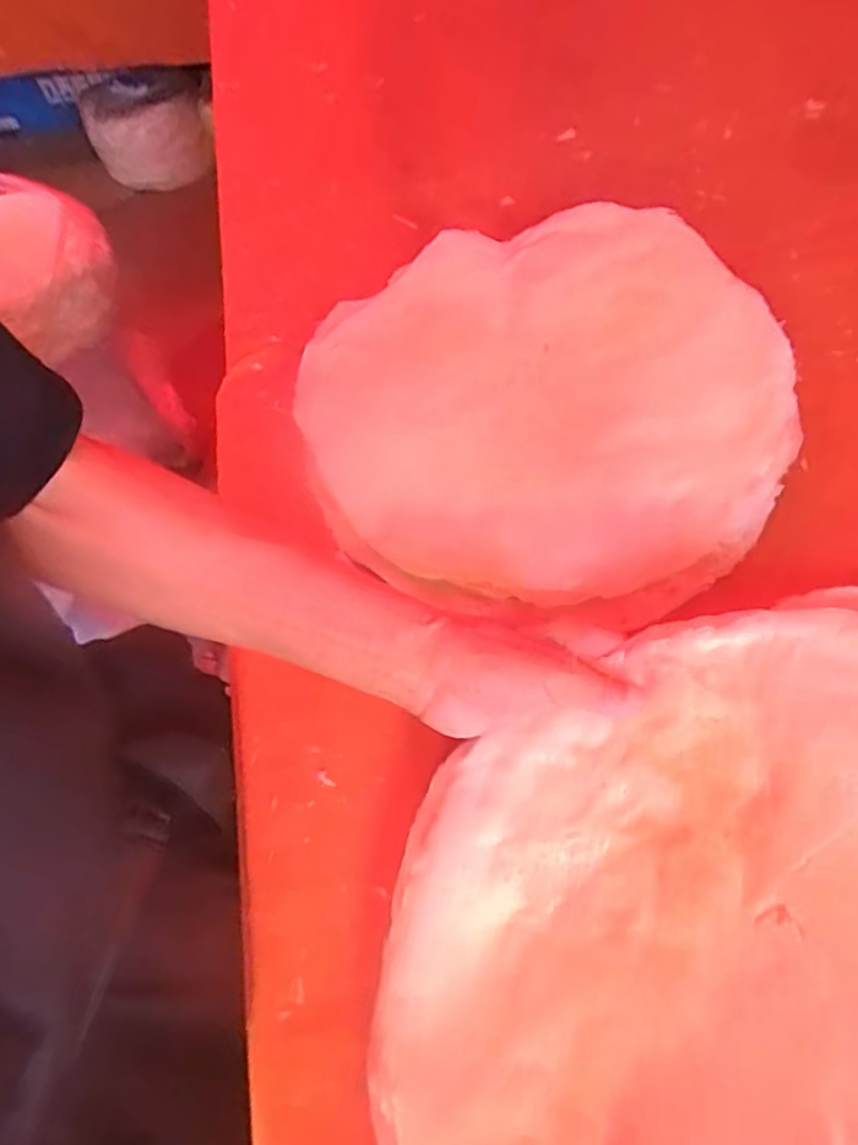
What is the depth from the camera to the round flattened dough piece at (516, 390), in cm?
52.6
